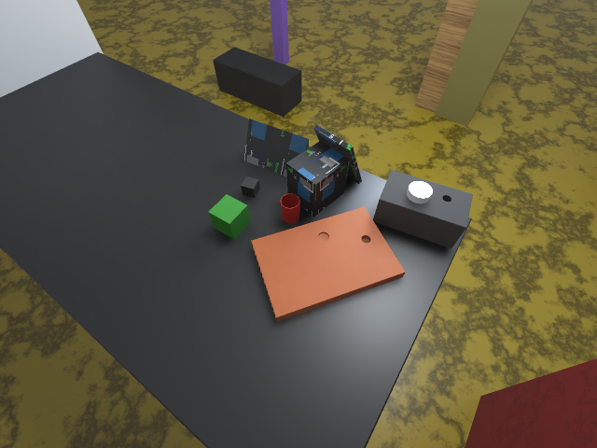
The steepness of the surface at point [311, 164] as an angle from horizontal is 0°.
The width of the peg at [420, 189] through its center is 37 mm.
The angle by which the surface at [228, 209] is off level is 0°.
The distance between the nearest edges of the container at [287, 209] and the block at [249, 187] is 65 mm.
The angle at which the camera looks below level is 54°.
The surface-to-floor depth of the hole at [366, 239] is 9 mm.
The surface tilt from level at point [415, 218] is 90°.
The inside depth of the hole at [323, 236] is 4 mm.
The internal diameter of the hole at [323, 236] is 18 mm.
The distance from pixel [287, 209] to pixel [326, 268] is 117 mm.
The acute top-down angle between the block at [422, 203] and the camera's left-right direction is 25°.
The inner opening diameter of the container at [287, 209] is 31 mm.
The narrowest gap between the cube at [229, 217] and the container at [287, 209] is 55 mm.
